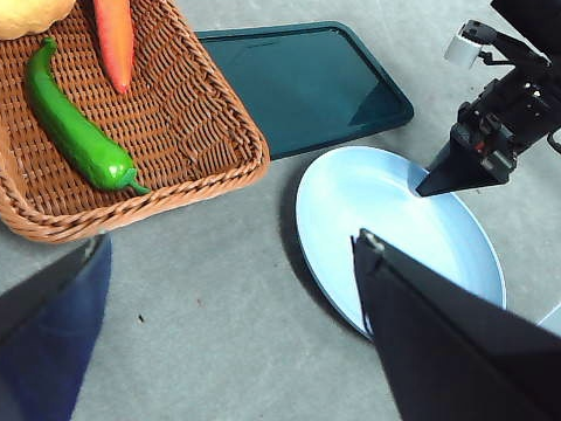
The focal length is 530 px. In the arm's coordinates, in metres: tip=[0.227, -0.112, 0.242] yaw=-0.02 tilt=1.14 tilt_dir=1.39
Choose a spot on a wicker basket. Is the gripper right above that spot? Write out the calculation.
Wicker basket: at (226, 173)
Spot straight below the gripper: below the image
Gap right in the image: about 0.053 m
Gap up in the image: about 0.170 m
Image right, in the arm's axes = (cos(yaw), sin(yaw)) = (cos(-0.02), sin(-0.02)) = (1.000, -0.020)
Image up, in the arm's axes = (-sin(yaw), cos(yaw)) = (0.020, 1.000)
Move = gap right * image right + gap up * image up = 0.053 * (1.000, -0.020) + 0.170 * (0.020, 1.000) = (0.056, 0.169) m
Target = tip + move = (0.227, -0.112) + (0.056, 0.169) = (0.283, 0.057) m
Distance to move = sqrt(0.056^2 + 0.169^2) = 0.178 m
Lined up (within 0.02 m)? 0.178 >= 0.02, so no
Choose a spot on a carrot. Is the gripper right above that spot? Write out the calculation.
Carrot: at (111, 5)
Spot straight below the gripper: below the image
Gap right in the image: about -0.053 m
Gap up in the image: about 0.334 m
Image right, in the arm's axes = (cos(yaw), sin(yaw)) = (cos(-0.02), sin(-0.02)) = (1.000, -0.020)
Image up, in the arm's axes = (-sin(yaw), cos(yaw)) = (0.020, 1.000)
Move = gap right * image right + gap up * image up = -0.053 * (1.000, -0.020) + 0.334 * (0.020, 1.000) = (-0.046, 0.335) m
Target = tip + move = (0.227, -0.112) + (-0.046, 0.335) = (0.181, 0.223) m
Distance to move = sqrt((-0.046)^2 + 0.335^2) = 0.338 m
Lined up (within 0.02 m)? 0.338 >= 0.02, so no
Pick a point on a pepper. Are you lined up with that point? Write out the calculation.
Pepper: at (76, 132)
Spot straight below the gripper: below the image
Gap right in the image: about -0.054 m
Gap up in the image: about 0.192 m
Image right, in the arm's axes = (cos(yaw), sin(yaw)) = (cos(-0.02), sin(-0.02)) = (1.000, -0.020)
Image up, in the arm's axes = (-sin(yaw), cos(yaw)) = (0.020, 1.000)
Move = gap right * image right + gap up * image up = -0.054 * (1.000, -0.020) + 0.192 * (0.020, 1.000) = (-0.050, 0.193) m
Target = tip + move = (0.227, -0.112) + (-0.050, 0.193) = (0.177, 0.081) m
Distance to move = sqrt((-0.050)^2 + 0.193^2) = 0.199 m
Lined up (within 0.02 m)? 0.199 >= 0.02, so no
